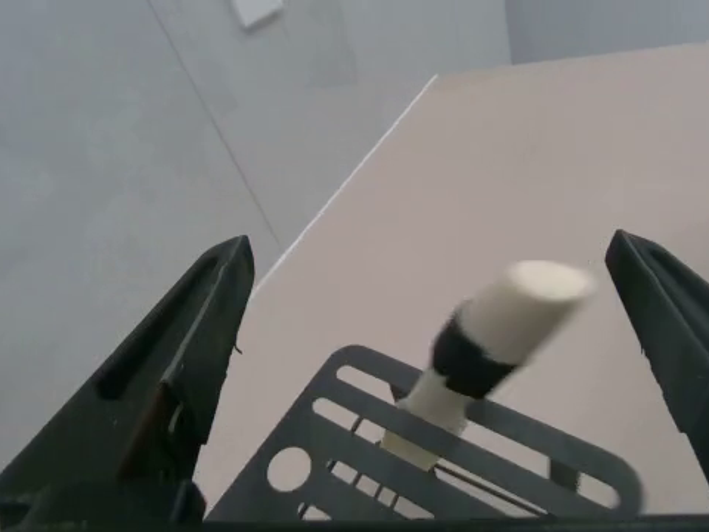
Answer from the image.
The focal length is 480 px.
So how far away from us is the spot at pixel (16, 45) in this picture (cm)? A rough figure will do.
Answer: Roughly 38 centimeters from the viewpoint.
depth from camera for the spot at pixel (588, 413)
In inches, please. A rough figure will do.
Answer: It's roughly 14 inches from the lens.
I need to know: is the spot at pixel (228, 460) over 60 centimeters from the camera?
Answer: Nope.
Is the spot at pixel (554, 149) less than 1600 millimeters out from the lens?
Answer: Yep.
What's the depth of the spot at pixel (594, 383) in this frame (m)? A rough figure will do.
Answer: Somewhere near 0.38 meters.
